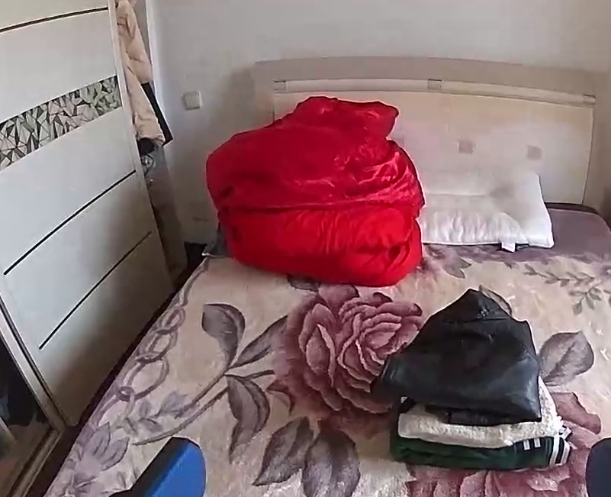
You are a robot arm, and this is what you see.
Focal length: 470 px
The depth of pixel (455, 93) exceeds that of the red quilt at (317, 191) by 0.39 metres.
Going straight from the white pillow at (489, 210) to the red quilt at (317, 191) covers 0.58 metres.
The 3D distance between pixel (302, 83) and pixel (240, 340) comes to 1.06 metres.
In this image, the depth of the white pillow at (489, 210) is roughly 1.41 metres.
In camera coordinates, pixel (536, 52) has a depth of 1.53 metres.
